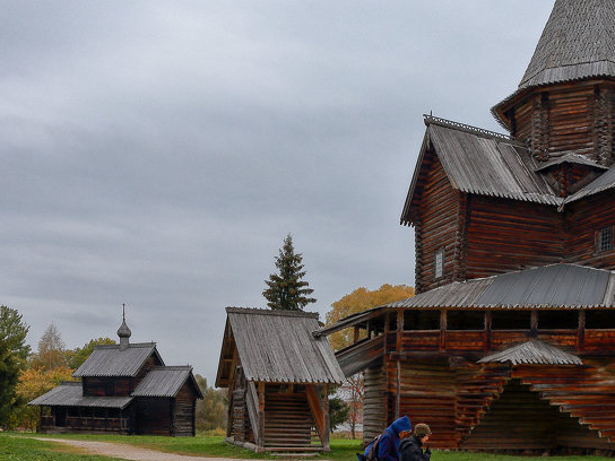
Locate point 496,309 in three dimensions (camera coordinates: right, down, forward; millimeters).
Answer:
(6698, 2782, 28849)

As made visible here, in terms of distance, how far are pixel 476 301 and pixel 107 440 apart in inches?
946

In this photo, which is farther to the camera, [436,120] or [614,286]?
[436,120]

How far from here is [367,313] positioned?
3237 cm

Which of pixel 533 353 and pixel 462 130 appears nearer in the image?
pixel 533 353

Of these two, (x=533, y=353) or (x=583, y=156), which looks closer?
(x=533, y=353)

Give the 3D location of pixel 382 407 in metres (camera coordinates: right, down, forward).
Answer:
(3.08, 7.13, 33.57)

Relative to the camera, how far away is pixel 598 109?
117 feet

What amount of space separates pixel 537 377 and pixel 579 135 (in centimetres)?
1316

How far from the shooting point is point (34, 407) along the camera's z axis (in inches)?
2887

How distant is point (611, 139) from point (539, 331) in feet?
37.4

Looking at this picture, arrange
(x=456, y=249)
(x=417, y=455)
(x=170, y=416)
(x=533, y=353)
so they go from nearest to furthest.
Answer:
(x=417, y=455) → (x=533, y=353) → (x=456, y=249) → (x=170, y=416)

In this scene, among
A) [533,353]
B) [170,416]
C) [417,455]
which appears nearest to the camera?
[417,455]

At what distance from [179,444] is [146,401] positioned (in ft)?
78.8

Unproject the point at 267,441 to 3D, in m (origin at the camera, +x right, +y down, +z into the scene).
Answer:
(-1.30, 7.28, 29.38)

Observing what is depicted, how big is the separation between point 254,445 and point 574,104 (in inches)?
798

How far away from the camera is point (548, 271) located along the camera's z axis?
31.6 m

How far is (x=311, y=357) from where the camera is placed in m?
29.5

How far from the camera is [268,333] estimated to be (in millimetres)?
30391

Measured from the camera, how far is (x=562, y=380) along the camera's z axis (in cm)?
2786

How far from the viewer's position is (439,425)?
99.5ft

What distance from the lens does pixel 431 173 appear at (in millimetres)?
36994

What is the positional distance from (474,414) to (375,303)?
47.4 metres
